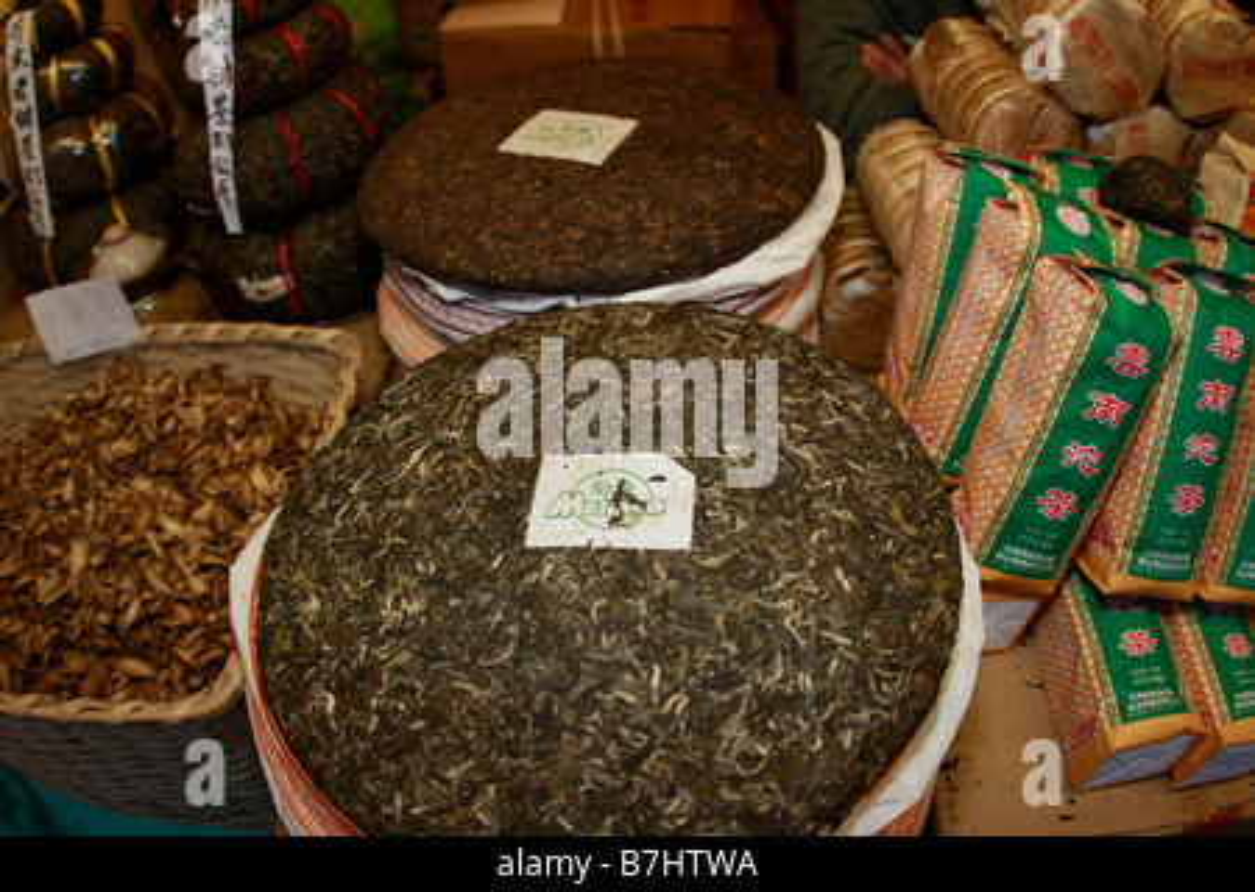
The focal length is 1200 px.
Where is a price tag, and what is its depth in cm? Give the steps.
Pixel: (82, 319)
Edges: (32, 319), (135, 319)
Size in pixels = 135 − 32 = 103 px
Physical size ≈ 8.0 cm
Distance from the camera = focal length × physical size / size in pixels = 1200 × 8.0 / 103 = 93.2 cm
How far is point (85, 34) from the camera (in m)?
0.969
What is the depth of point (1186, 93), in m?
0.795
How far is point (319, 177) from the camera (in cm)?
99.1
